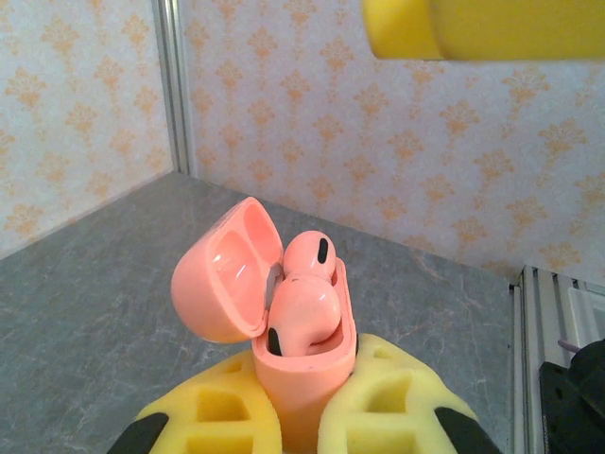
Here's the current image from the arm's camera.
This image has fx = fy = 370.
(1) How much is the distance from the spot at pixel (385, 411) to the open case at (301, 383)?
Solution: 18 mm
(2) depth of the spot at pixel (150, 296)
Solution: 512 mm
(3) For the spot at pixel (546, 354) and the spot at pixel (385, 411), how much farther from the camera is the first?
Solution: 405 mm
(4) How far back from the lens is the open case at (301, 383)?
Solution: 68 mm
(5) Which is closest to the camera between the spot at pixel (65, 84) and the spot at pixel (92, 348)?
Solution: the spot at pixel (92, 348)
(6) Please determine how far apart the spot at pixel (546, 354) and the spot at pixel (92, 348) are.
Solution: 568 mm
(7) In terms of distance from the camera, by what margin does the spot at pixel (80, 413) exceed the spot at pixel (261, 340)?
Solution: 297 mm
